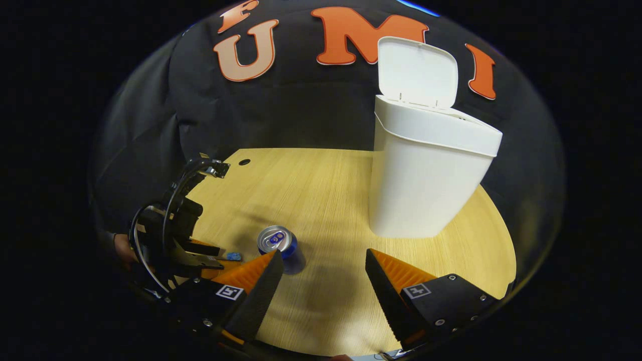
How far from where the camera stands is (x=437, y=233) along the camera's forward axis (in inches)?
10.36

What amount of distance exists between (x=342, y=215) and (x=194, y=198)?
1.521 ft

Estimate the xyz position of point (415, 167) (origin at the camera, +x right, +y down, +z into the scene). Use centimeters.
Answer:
(11.6, -2.4, 17.6)

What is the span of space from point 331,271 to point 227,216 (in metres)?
0.290

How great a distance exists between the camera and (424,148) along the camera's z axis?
15.5cm

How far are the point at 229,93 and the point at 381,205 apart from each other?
0.715 metres

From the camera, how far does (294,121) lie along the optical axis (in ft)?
1.861

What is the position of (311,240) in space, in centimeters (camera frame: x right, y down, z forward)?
(-2.2, 12.7, 30.2)

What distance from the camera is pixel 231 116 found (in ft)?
1.919

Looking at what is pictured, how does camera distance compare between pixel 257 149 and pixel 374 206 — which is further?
pixel 257 149

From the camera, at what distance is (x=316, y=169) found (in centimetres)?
50.8

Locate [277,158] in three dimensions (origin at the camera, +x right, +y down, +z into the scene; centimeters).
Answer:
(-17.0, -11.4, 59.1)

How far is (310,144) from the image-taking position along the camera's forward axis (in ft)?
2.107

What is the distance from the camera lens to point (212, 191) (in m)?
0.435

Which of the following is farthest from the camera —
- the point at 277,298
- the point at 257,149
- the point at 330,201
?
the point at 257,149

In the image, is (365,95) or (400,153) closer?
(400,153)

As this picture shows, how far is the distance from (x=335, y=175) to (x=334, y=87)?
326 mm

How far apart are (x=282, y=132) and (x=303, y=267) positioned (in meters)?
0.570

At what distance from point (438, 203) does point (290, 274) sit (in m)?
0.279

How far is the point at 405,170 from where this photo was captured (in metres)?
0.184

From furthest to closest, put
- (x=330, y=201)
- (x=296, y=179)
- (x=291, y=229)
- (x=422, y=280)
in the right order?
(x=296, y=179)
(x=330, y=201)
(x=291, y=229)
(x=422, y=280)

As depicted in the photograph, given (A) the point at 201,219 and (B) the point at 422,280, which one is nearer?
(B) the point at 422,280

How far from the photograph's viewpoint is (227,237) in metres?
0.301
